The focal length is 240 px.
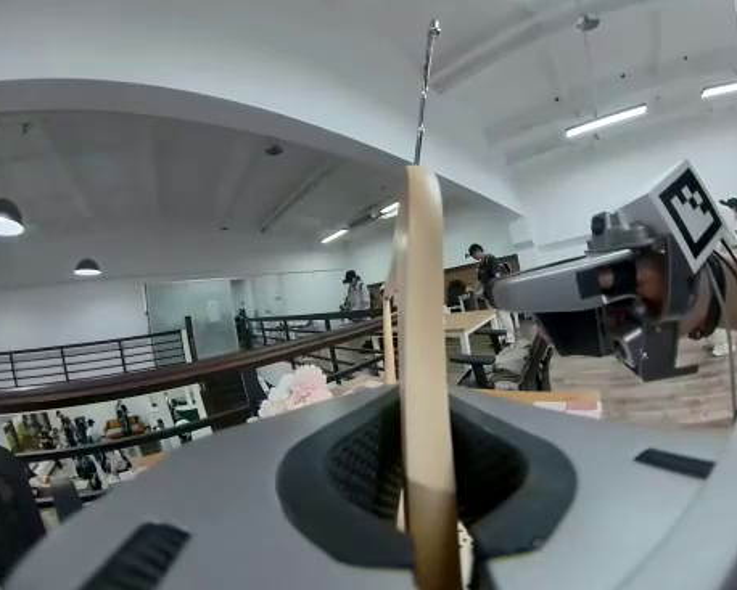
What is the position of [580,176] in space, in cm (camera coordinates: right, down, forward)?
(355.0, -197.2, 285.9)

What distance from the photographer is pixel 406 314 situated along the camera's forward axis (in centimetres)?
8.1

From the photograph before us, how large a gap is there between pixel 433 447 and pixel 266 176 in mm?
4512

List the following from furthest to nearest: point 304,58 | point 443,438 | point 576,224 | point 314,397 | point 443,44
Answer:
1. point 576,224
2. point 443,44
3. point 304,58
4. point 314,397
5. point 443,438

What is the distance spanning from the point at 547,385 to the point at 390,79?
2.769 m

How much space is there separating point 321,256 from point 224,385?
368.7 cm

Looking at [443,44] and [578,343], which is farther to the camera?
[443,44]

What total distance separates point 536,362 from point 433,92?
299.0 centimetres

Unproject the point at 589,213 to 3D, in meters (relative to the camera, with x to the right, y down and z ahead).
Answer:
(3.664, -1.304, 2.892)

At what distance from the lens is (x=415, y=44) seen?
1717 mm

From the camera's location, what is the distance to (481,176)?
274.8 cm

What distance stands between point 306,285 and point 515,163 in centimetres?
535.6

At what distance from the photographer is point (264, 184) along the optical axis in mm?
3929

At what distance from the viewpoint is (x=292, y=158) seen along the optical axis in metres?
3.348

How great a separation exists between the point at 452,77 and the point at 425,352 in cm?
322.3

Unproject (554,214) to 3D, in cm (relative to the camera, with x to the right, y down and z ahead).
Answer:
(326.9, -138.1, 337.5)

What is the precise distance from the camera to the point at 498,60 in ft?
5.057

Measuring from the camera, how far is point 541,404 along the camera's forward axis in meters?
0.581

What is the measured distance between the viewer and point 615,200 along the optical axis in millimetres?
2511

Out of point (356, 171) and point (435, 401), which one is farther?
point (356, 171)

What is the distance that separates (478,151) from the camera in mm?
2787

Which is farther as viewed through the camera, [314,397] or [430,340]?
[314,397]

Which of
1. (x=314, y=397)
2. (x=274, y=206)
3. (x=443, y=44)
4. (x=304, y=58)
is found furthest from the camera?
(x=274, y=206)
